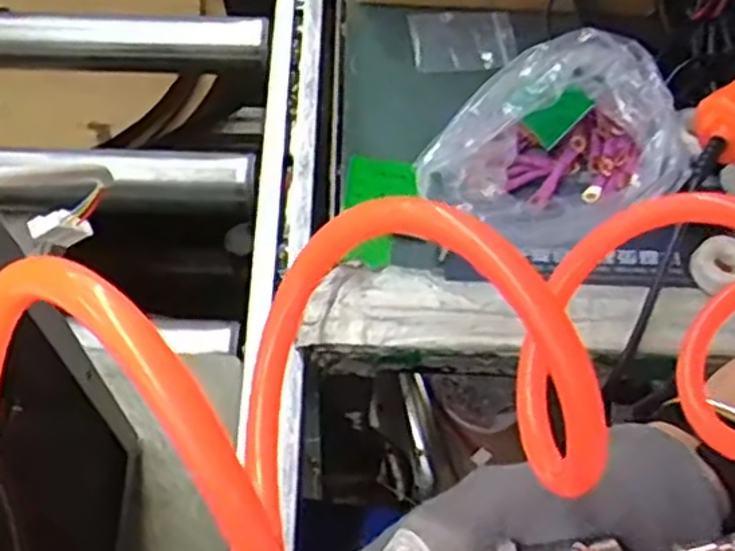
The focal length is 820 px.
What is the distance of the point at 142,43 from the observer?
0.720 metres

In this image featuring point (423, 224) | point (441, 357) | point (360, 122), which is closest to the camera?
point (423, 224)

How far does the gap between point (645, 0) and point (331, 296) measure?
349 millimetres

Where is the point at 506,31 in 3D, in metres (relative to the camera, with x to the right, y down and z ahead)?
(0.110, -0.194, 0.661)

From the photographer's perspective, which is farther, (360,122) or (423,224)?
(360,122)

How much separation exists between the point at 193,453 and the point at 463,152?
1.495 ft

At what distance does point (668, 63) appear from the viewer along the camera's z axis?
61.8 centimetres

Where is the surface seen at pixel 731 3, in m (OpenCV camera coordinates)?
(0.263, -0.197, 0.606)

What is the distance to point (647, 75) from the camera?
0.551m

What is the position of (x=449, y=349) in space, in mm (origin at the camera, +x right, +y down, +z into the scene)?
(53, 47, 527)

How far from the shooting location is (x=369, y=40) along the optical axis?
64.5 centimetres

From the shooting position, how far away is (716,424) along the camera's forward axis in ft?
0.810

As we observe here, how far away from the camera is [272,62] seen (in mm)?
692

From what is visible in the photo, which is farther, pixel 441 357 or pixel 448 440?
pixel 448 440

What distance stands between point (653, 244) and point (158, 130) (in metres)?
0.535

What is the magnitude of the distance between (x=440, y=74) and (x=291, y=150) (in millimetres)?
130

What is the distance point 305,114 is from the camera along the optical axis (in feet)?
2.104

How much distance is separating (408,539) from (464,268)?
0.309 metres

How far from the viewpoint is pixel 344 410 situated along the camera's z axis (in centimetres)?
61.7

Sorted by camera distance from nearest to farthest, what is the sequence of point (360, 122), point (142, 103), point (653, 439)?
point (653, 439) → point (360, 122) → point (142, 103)

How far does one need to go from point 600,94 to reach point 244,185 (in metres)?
0.269

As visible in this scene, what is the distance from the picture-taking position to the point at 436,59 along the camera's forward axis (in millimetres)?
647
